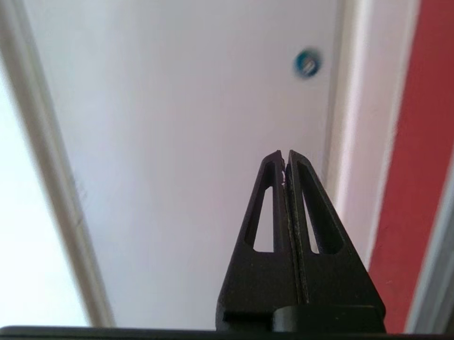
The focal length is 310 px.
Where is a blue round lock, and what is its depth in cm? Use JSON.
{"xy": [306, 62], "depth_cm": 57.7}
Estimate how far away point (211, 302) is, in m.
0.762
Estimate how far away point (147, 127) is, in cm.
56.6
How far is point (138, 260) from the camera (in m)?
0.672
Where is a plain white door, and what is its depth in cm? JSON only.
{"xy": [181, 117], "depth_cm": 57.1}
